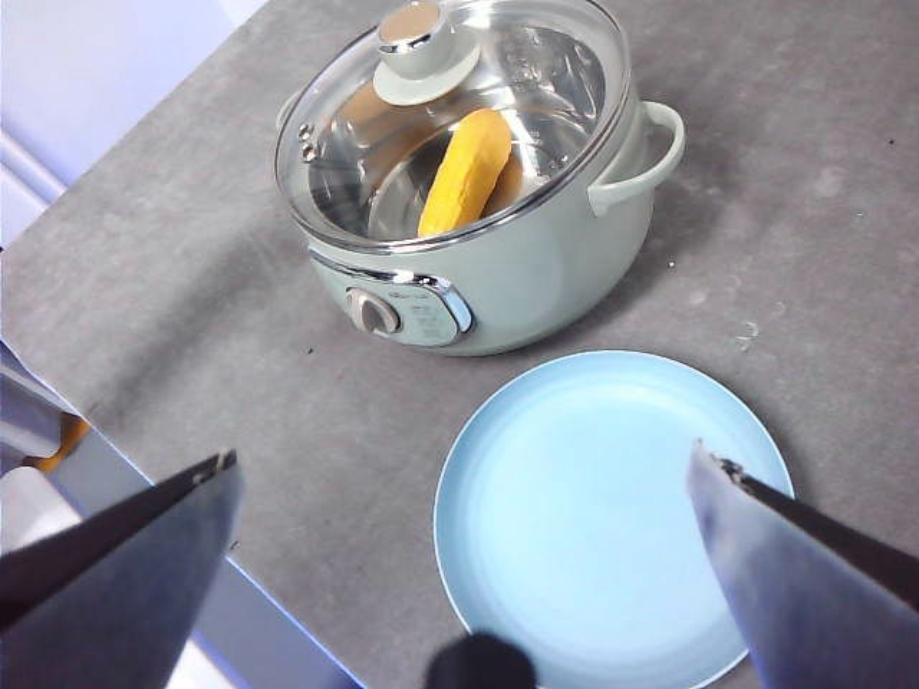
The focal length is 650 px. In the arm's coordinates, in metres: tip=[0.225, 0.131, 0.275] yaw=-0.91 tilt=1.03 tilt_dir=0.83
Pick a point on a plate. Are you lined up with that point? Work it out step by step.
Plate: pixel (569, 549)
Spot straight below the gripper: (600, 685)
Error right in the picture ≈ -0.009 m
Error up in the picture ≈ 0.070 m
Picture right, in the arm's axes = (cos(yaw), sin(yaw)) = (cos(-0.91), sin(-0.91)) = (0.614, -0.790)
Picture up, in the arm's axes = (-sin(yaw), cos(yaw)) = (0.790, 0.614)
Move = error right * picture right + error up * picture up = -0.009 * (0.614, -0.790) + 0.070 * (0.790, 0.614) = (0.050, 0.050) m
New position = tip + move = (0.225, 0.131) + (0.050, 0.050) = (0.275, 0.181) m
Length of the move = sqrt(0.050^2 + 0.050^2) = 0.071 m
Lined up (within 0.02 m)? 0.071 >= 0.02, so no
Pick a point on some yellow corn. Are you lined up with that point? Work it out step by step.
Yellow corn: pixel (480, 144)
Spot straight below the gripper: (600, 685)
Error right in the picture ≈ -0.038 m
Error up in the picture ≈ 0.335 m
Picture right, in the arm's axes = (cos(yaw), sin(yaw)) = (cos(-0.91), sin(-0.91)) = (0.614, -0.790)
Picture up, in the arm's axes = (-sin(yaw), cos(yaw)) = (0.790, 0.614)
Move = error right * picture right + error up * picture up = -0.038 * (0.614, -0.790) + 0.335 * (0.790, 0.614) = (0.241, 0.236) m
New position = tip + move = (0.225, 0.131) + (0.241, 0.236) = (0.466, 0.367) m
Length of the move = sqrt(0.241^2 + 0.236^2) = 0.337 m
Lined up (within 0.02 m)? 0.337 >= 0.02, so no
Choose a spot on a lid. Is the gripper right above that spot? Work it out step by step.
Lid: pixel (359, 157)
Spot straight below the gripper: (600, 685)
Error right in the picture ≈ -0.131 m
Error up in the picture ≈ 0.344 m
Picture right, in the arm's axes = (cos(yaw), sin(yaw)) = (cos(-0.91), sin(-0.91)) = (0.614, -0.790)
Picture up, in the arm's axes = (-sin(yaw), cos(yaw)) = (0.790, 0.614)
Move = error right * picture right + error up * picture up = -0.131 * (0.614, -0.790) + 0.344 * (0.790, 0.614) = (0.191, 0.315) m
New position = tip + move = (0.225, 0.131) + (0.191, 0.315) = (0.416, 0.446) m
Length of the move = sqrt(0.191^2 + 0.315^2) = 0.368 m
Lined up (within 0.02 m)? 0.368 >= 0.02, so no
